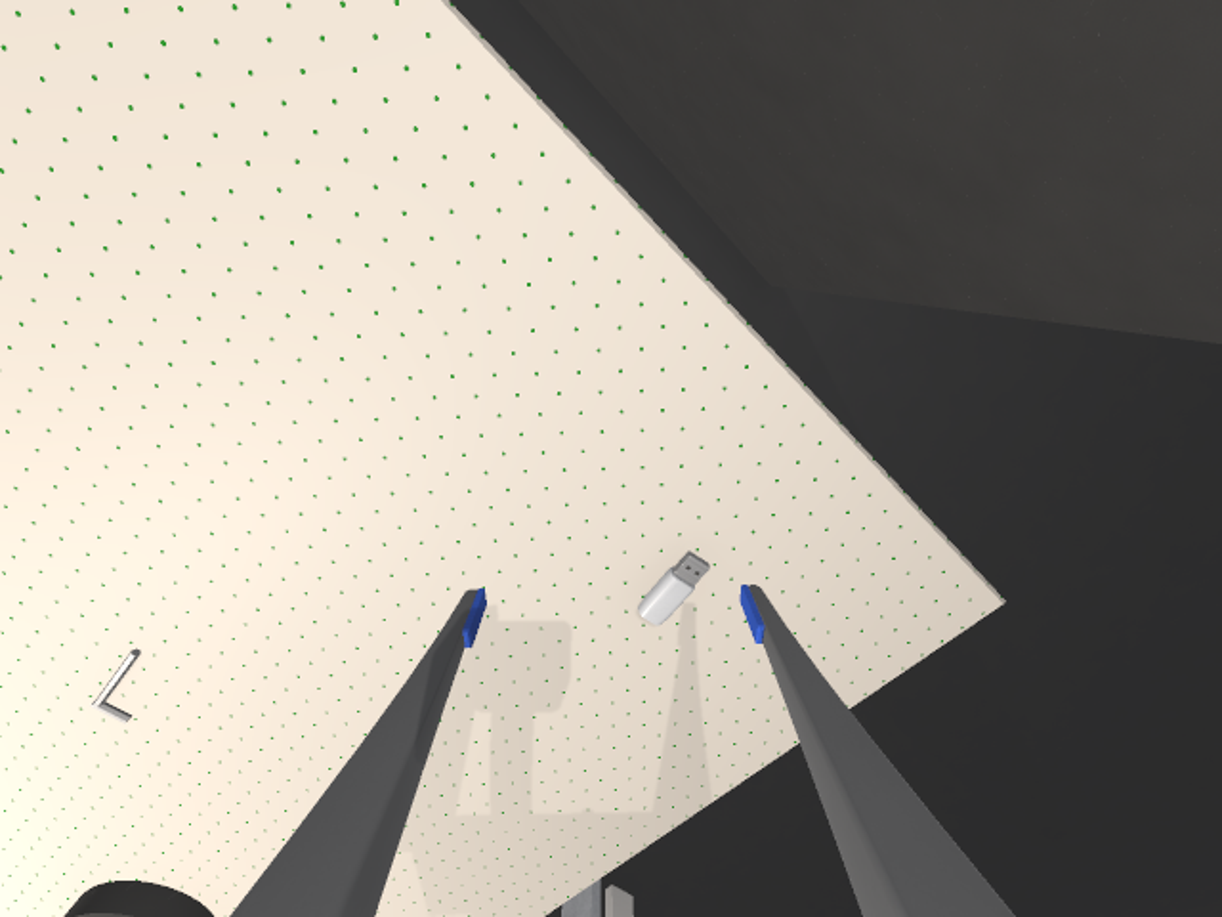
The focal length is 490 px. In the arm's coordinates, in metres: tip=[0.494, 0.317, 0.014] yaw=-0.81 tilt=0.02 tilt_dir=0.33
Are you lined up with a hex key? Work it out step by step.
Hex key: pixel (111, 686)
Going straight down, the gripper lands at: (610, 497)
Error right in the image ≈ -0.256 m
Error up in the image ≈ -0.098 m
Image right, in the arm's axes = (cos(yaw), sin(yaw)) = (cos(-0.81), sin(-0.81)) = (0.689, -0.724)
Image up, in the arm's axes = (-sin(yaw), cos(yaw)) = (0.724, 0.689)
Move = error right · image right + error up · image up = -0.256 · (0.689, -0.724) + (-0.098) · (0.724, 0.689) = (-0.247, 0.118) m
Target = tip + move = (0.494, 0.317) + (-0.247, 0.118) = (0.247, 0.435) m
Distance to move = √((-0.247)² + 0.118²) = 0.274 m
Lined up (within 0.02 m)? 0.274 ≥ 0.02, so no
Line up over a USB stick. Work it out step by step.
USB stick: pixel (673, 589)
Going straight down, the gripper lands at: (610, 497)
Error right in the image ≈ 0.027 m
Error up in the image ≈ -0.042 m
Image right, in the arm's axes = (cos(yaw), sin(yaw)) = (cos(-0.81), sin(-0.81)) = (0.689, -0.724)
Image up, in the arm's axes = (-sin(yaw), cos(yaw)) = (0.724, 0.689)
Move = error right · image right + error up · image up = 0.027 · (0.689, -0.724) + (-0.042) · (0.724, 0.689) = (-0.012, -0.048) m
Target = tip + move = (0.494, 0.317) + (-0.012, -0.048) = (0.482, 0.269) m
Distance to move = √((-0.012)² + (-0.048)²) = 0.049 m
Lined up to begin with (within 0.02 m)? 0.049 ≥ 0.02, so no
